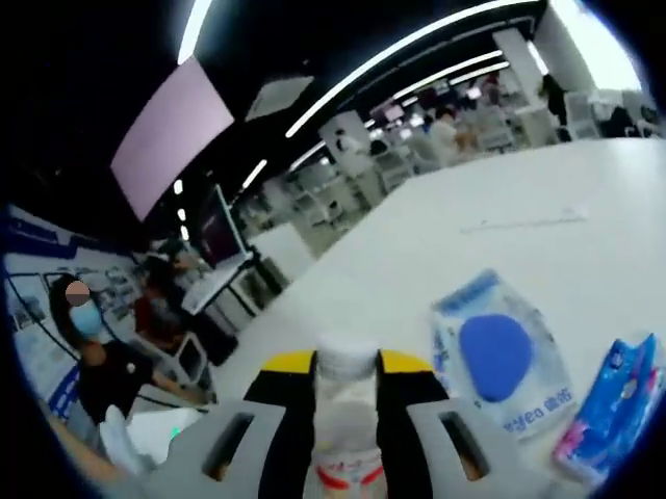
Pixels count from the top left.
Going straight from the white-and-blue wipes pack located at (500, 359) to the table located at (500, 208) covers 38 cm.
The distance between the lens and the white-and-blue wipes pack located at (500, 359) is 16 cm.
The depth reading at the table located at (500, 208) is 40 cm.
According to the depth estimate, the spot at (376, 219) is 79 cm from the camera.
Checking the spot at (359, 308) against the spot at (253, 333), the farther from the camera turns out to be the spot at (253, 333).
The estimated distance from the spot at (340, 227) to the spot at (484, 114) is 293 cm.
